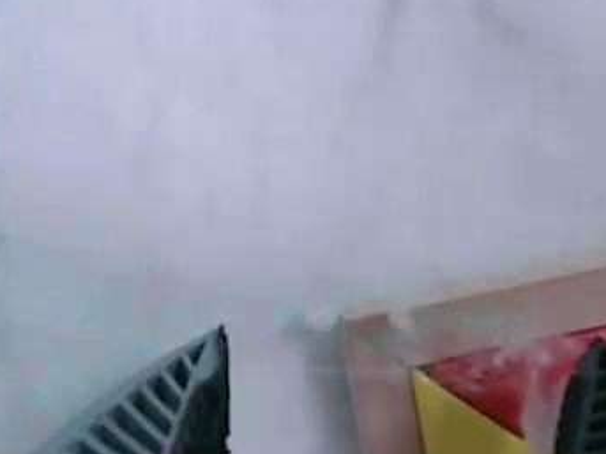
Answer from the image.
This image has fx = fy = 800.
Check whether the distance from the camera to the spot at x=76, y=336 is below 9 inches. Answer yes or no. -> yes
Range to the spot at x=249, y=83? -> That's 5.2 inches.
Estimate the distance that separates the spot at x=573, y=341 and the spot at x=53, y=20. -> About 3.9 inches, straight-line.
Is the spot at x=182, y=246 more distant from the camera than 2 inches? Answer yes or no. -> yes
I need to know: is the spot at x=260, y=407 over 4.2 inches from the camera? Answer yes or no. -> yes
Work out how far the spot at x=573, y=341 is from the camera's viewpoint. -> It's about 5.2 inches away.
